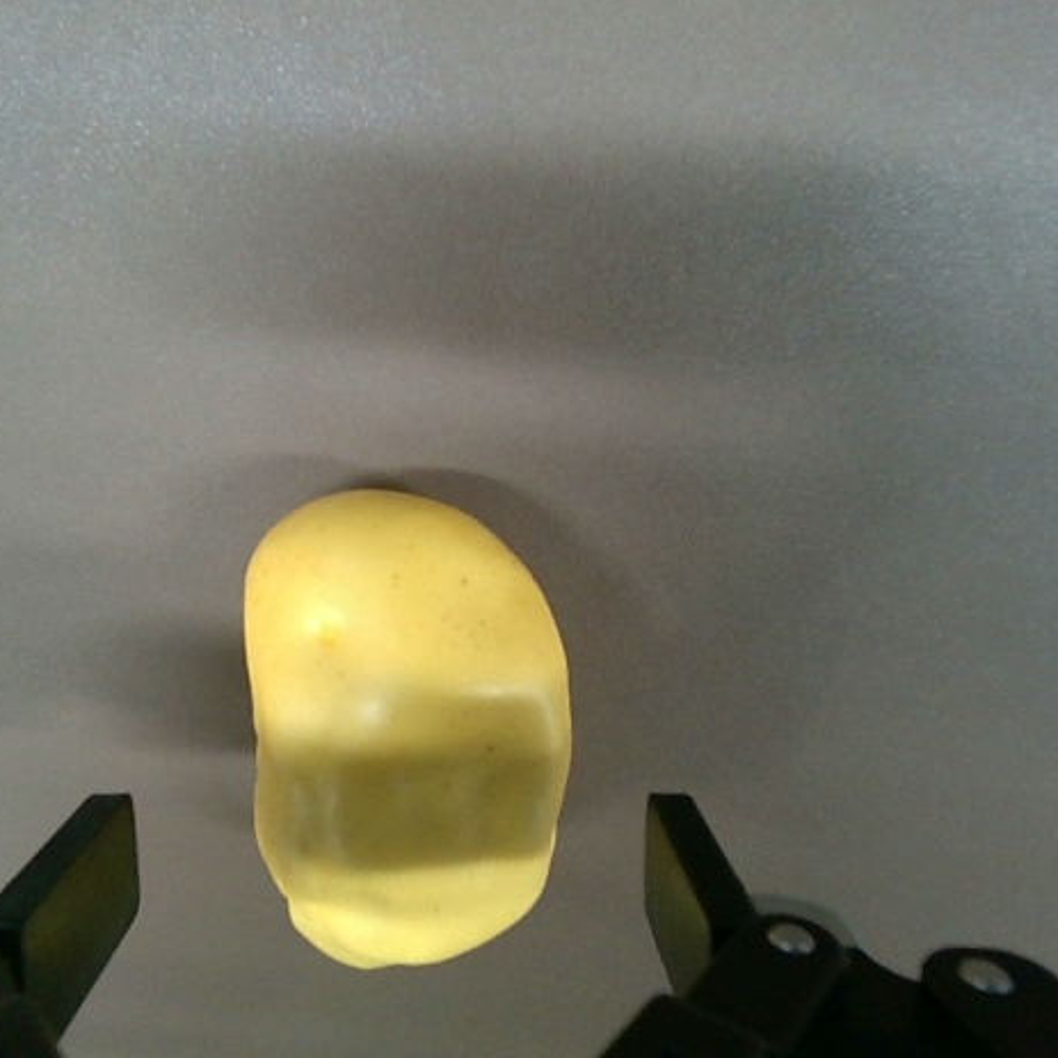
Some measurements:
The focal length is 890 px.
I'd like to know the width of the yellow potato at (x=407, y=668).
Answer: 5.0 centimetres
